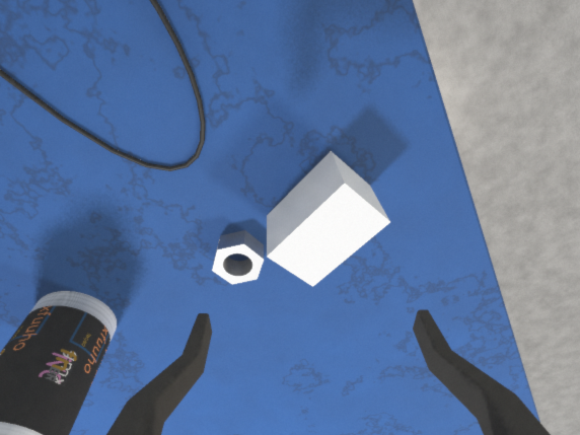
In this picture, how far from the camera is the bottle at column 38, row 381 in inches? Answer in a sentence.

The distance between the camera and the bottle at column 38, row 381 comes out to 8.2 inches.

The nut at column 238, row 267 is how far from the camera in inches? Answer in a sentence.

The nut at column 238, row 267 is at a depth of 10.1 inches.

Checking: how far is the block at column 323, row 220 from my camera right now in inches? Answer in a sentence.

From the lens, the block at column 323, row 220 is about 7.6 inches away.

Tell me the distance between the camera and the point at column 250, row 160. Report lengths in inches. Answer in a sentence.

Relative to the camera, the point at column 250, row 160 sits at a depth of 8.6 inches.

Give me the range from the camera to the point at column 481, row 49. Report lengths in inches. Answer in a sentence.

From where the picture was taken, the point at column 481, row 49 is about 36.1 inches away.

